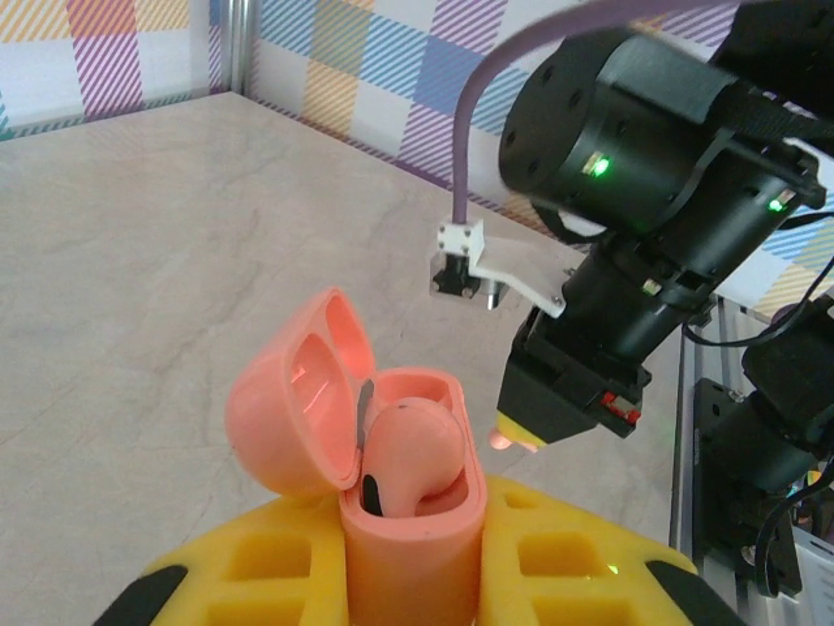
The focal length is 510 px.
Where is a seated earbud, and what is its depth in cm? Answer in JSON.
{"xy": [412, 457], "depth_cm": 7.1}
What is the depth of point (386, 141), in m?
0.768
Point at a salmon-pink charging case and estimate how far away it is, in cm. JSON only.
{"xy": [291, 411], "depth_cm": 6.1}
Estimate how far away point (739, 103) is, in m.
0.178
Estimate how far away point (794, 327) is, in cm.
34.2
